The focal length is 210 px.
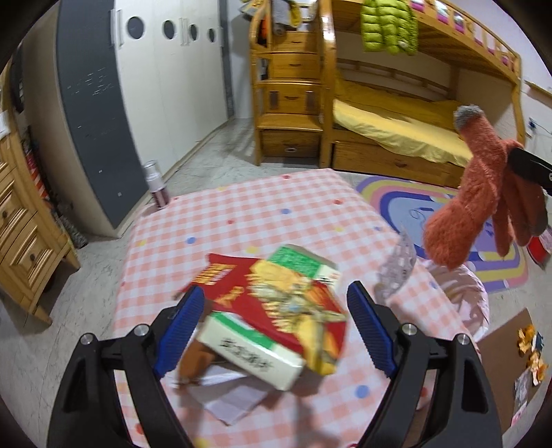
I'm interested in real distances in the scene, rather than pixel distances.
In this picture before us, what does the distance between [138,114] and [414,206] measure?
168.7 centimetres

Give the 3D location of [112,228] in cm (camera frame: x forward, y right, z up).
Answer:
(87.4, -85.1, 2.5)

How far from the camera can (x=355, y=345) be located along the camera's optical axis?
0.194m

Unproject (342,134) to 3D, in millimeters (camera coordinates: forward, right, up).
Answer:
(1155, 408, 601)

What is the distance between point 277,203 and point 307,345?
0.271 meters

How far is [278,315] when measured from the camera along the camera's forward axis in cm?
16.4

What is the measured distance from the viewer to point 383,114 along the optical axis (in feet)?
4.331

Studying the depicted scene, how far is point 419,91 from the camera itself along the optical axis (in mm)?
1767

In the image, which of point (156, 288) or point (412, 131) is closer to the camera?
point (156, 288)

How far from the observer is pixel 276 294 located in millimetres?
184

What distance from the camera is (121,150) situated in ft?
2.746

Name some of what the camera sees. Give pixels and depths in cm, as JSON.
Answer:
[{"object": "red snack bag", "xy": [276, 296], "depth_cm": 18.2}, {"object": "checked table", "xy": [262, 210], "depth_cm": 36.2}]

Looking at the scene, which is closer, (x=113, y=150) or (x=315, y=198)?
(x=315, y=198)

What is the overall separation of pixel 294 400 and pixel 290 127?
134.2 centimetres

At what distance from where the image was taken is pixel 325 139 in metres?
1.201

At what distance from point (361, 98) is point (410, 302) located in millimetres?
2149

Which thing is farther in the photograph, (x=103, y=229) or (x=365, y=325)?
(x=103, y=229)

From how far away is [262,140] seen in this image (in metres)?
1.369
